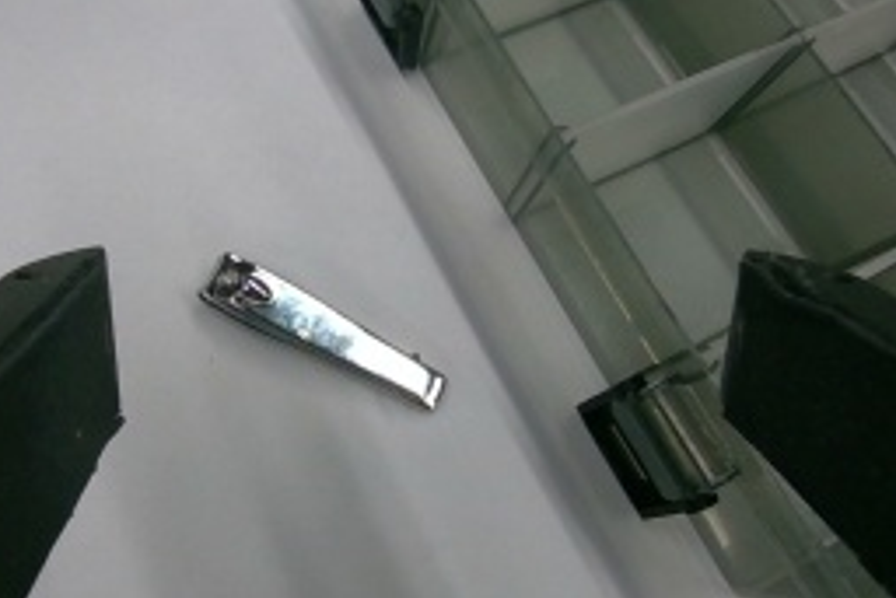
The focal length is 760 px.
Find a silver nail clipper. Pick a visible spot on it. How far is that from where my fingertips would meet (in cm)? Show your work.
Where the fingertips would meet: pixel (411, 298), depth ≈ 11.2 cm
Silver nail clipper: pixel (320, 330), depth ≈ 16.6 cm
Forward = object depth − fingertip depth = 16.6 − 11.2 = 5.4 cm
Right of the fingertips ≈ -1.6 cm
Down from the fingertips ≈ 1.1 cm
Distance = √(forward² + right² + down²) = √(5.4² + (-1.6)² + 1.1²) = 5.7 cm
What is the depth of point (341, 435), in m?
0.166
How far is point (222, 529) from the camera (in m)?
0.157
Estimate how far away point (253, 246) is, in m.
0.180
